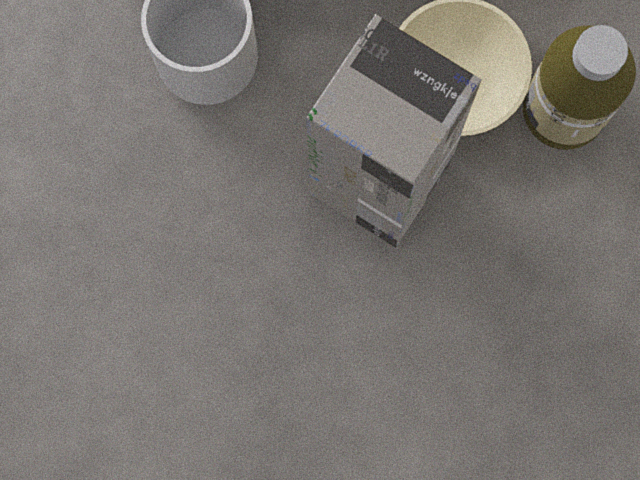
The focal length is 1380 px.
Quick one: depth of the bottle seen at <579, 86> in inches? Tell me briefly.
Roughly 32.7 inches.
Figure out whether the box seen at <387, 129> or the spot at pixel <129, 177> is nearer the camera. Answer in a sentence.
The box seen at <387, 129> is closer.
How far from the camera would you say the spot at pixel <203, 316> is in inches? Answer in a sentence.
That's 36.0 inches.
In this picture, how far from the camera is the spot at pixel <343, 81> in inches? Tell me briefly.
Maybe 29.0 inches.
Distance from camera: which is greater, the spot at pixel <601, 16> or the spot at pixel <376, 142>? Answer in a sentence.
The more distant is the spot at pixel <601, 16>.
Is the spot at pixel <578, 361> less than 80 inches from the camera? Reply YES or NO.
YES
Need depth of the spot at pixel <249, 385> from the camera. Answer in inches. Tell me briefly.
Roughly 35.7 inches.
